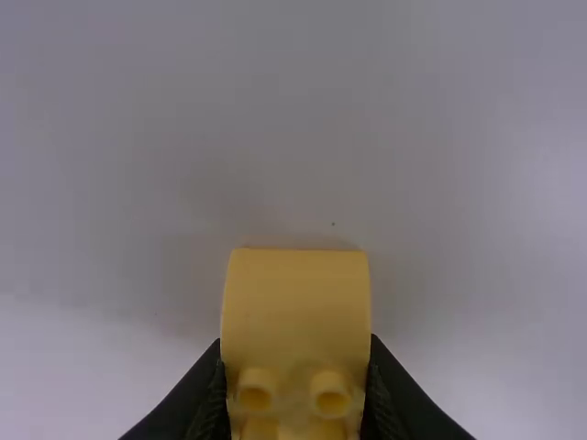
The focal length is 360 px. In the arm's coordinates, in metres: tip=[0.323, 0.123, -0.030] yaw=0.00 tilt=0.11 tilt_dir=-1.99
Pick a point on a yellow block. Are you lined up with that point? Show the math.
Yellow block: at (297, 302)
Spot straight below the gripper: (297, 355)
Error right in the picture ≈ 0.001 m
Error up in the picture ≈ 0.024 m
Picture right, in the arm's axes = (cos(yaw), sin(yaw)) = (cos(0.00), sin(0.00)) = (1.000, 0.000)
Picture up, in the arm's axes = (-sin(yaw), cos(yaw)) = (0.000, 1.000)
Move = error right * picture right + error up * picture up = 0.001 * (1.000, 0.000) + 0.024 * (0.000, 1.000) = (0.001, 0.024) m
Target = tip + move = (0.323, 0.123) + (0.001, 0.024) = (0.324, 0.147) m
Length of the move = sqrt(0.001^2 + 0.024^2) = 0.024 m
Lined up (within 0.02 m)? 0.024 >= 0.02, so no
